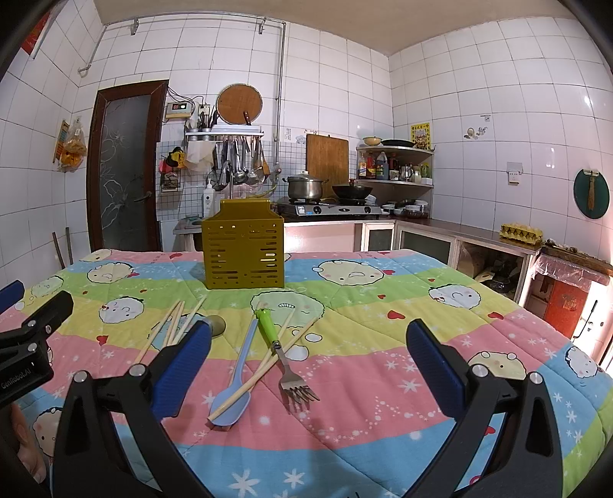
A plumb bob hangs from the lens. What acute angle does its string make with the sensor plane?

roughly 15 deg

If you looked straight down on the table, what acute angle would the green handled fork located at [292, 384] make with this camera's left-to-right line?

roughly 66 deg

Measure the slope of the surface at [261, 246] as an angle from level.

roughly 88 deg

